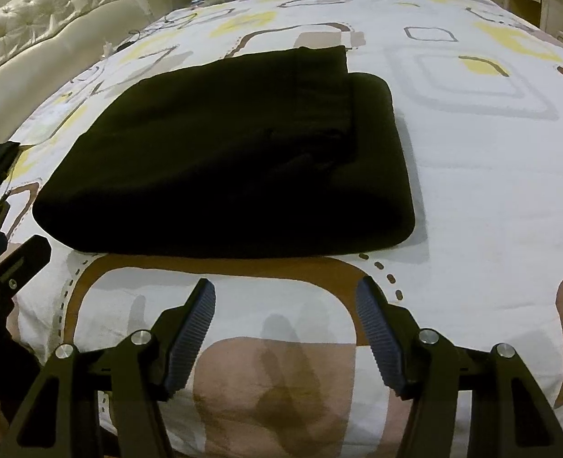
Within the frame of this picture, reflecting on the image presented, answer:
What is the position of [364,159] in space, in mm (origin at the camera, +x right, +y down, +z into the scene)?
(50, -41, 159)

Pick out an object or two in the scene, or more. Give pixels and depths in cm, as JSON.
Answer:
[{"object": "pants", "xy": [231, 171], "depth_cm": 15.5}]

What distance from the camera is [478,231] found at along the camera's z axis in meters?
0.159

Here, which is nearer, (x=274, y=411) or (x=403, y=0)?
(x=274, y=411)

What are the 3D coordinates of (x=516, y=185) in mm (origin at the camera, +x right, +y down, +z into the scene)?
(197, -32, 172)

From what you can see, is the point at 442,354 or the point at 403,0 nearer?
the point at 442,354

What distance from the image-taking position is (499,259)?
14.3cm

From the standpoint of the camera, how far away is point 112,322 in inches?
6.62

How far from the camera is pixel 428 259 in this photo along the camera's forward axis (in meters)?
0.158

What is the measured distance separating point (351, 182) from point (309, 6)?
0.873 m

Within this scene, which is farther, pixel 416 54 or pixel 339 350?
pixel 416 54

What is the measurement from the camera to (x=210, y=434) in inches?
4.69

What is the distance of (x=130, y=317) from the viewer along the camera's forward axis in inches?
6.65

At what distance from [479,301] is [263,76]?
0.756ft

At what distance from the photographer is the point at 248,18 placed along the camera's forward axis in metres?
0.677

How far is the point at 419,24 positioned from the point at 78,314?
2.549 feet

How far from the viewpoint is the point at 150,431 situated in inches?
1.72

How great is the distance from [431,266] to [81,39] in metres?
1.466
